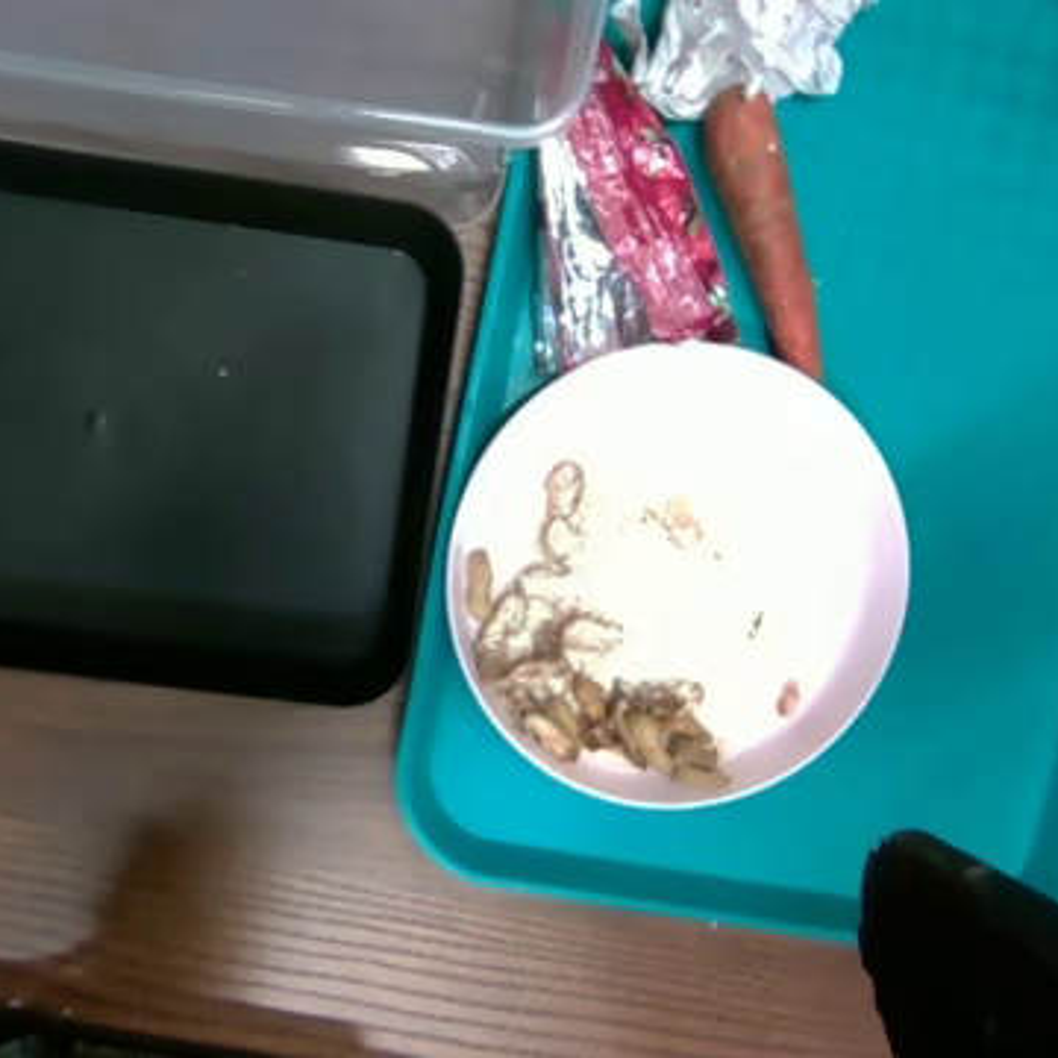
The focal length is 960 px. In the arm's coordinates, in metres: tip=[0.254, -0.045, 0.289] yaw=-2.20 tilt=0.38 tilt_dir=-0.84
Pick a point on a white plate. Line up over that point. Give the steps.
White plate: at (683, 421)
Spot straight below the gripper: (351, 554)
Error right in the picture ≈ 0.132 m
Error up in the picture ≈ 0.055 m
Picture right, in the arm's axes = (cos(yaw), sin(yaw)) = (cos(-2.20), sin(-2.20)) = (-0.589, -0.808)
Picture up, in the arm's axes = (-sin(yaw), cos(yaw)) = (0.808, -0.589)
Move = error right × picture right + error up × picture up = 0.132 × (-0.589, -0.808) + 0.055 × (0.808, -0.589) = (-0.033, -0.139) m
Goal = tip + move = (0.254, -0.045) + (-0.033, -0.139) = (0.221, -0.184) m
Length of the move = √((-0.033)² + (-0.139)²) = 0.143 m
Lined up before moving (within 0.02 m)? 0.143 ≥ 0.02, so no
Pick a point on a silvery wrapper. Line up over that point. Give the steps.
Silvery wrapper: at (753, 45)
Spot straight below the gripper: (351, 554)
Error right in the picture ≈ 0.146 m
Error up in the picture ≈ 0.193 m
Picture right, in the arm's axes = (cos(yaw), sin(yaw)) = (cos(-2.20), sin(-2.20)) = (-0.589, -0.808)
Picture up, in the arm's axes = (-sin(yaw), cos(yaw)) = (0.808, -0.589)
Move = error right × picture right + error up × picture up = 0.146 × (-0.589, -0.808) + 0.193 × (0.808, -0.589) = (0.070, -0.232) m
Goal = tip + move = (0.254, -0.045) + (0.070, -0.232) = (0.324, -0.277) m
Length of the move = √(0.070² + (-0.232)²) = 0.242 m
Lined up before moving (within 0.02 m)? 0.242 ≥ 0.02, so no
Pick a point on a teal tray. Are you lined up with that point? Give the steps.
Teal tray: at (1035, 160)
Spot straight below the gripper: (351, 554)
Error right in the picture ≈ 0.281 m
Error up in the picture ≈ 0.165 m
Picture right, in the arm's axes = (cos(yaw), sin(yaw)) = (cos(-2.20), sin(-2.20)) = (-0.589, -0.808)
Picture up, in the arm's axes = (-sin(yaw), cos(yaw)) = (0.808, -0.589)
Move = error right × picture right + error up × picture up = 0.281 × (-0.589, -0.808) + 0.165 × (0.808, -0.589) = (-0.032, -0.324) m
Goal = tip + move = (0.254, -0.045) + (-0.032, -0.324) = (0.222, -0.369) m
Length of the move = √((-0.032)² + (-0.324)²) = 0.326 m
Lined up (within 0.02 m)? 0.326 ≥ 0.02, so no
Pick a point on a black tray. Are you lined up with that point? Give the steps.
Black tray: at (54, 430)
Spot straight below the gripper: (351, 554)
Error right in the picture ≈ -0.118 m
Error up in the picture ≈ 0.049 m
Picture right, in the arm's axes = (cos(yaw), sin(yaw)) = (cos(-2.20), sin(-2.20)) = (-0.589, -0.808)
Picture up, in the arm's axes = (-sin(yaw), cos(yaw)) = (0.808, -0.589)
Move = error right × picture right + error up × picture up = -0.118 × (-0.589, -0.808) + 0.049 × (0.808, -0.589) = (0.109, 0.066) m
Goal = tip + move = (0.254, -0.045) + (0.109, 0.066) = (0.363, 0.021) m
Length of the move = √(0.109² + 0.066²) = 0.127 m
Lined up (within 0.02 m)? 0.127 ≥ 0.02, so no
